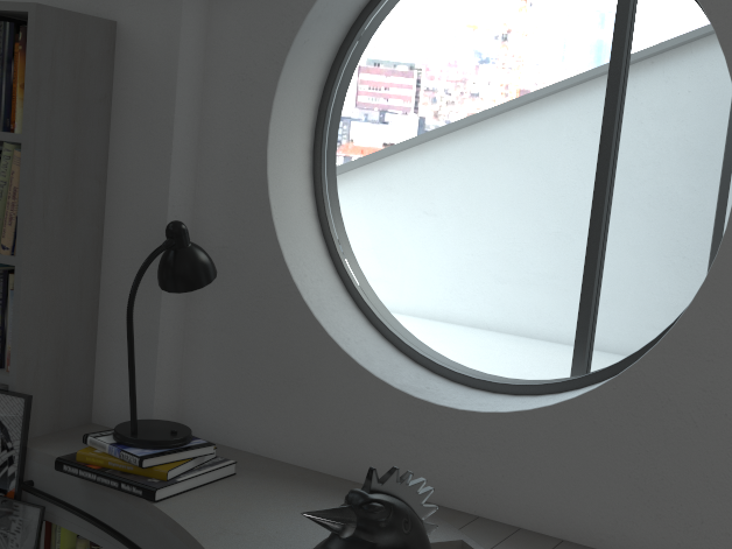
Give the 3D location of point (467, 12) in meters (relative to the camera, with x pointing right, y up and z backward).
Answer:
(3.35, 8.59, -33.89)

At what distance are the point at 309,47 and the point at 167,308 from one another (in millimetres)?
972

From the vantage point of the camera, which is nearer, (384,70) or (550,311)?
(550,311)

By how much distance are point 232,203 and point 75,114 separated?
1.86 ft

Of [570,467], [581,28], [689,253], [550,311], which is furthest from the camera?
[689,253]

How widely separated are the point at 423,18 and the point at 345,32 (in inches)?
1239

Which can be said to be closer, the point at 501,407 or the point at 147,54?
the point at 501,407

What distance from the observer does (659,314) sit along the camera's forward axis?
38690 millimetres

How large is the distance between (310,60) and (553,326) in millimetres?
20137

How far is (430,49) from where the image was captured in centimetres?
3408

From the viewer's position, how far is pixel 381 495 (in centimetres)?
210

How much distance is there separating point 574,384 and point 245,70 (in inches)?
56.8

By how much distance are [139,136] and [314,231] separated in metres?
0.65

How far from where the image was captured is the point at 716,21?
102 inches

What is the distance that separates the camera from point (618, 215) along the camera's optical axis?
3920 centimetres

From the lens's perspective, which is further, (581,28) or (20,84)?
(581,28)

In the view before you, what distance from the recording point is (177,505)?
9.45ft

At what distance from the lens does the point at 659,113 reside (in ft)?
127

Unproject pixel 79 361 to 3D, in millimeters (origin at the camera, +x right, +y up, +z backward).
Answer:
(-963, -295, -3521)

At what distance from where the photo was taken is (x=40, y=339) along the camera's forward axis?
11.0 ft

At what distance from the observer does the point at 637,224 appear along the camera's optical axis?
1536 inches

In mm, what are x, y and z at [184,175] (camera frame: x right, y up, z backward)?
(-594, 325, -3428)

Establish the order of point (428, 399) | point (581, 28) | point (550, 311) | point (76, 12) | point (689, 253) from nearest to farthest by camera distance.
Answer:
1. point (428, 399)
2. point (76, 12)
3. point (550, 311)
4. point (581, 28)
5. point (689, 253)
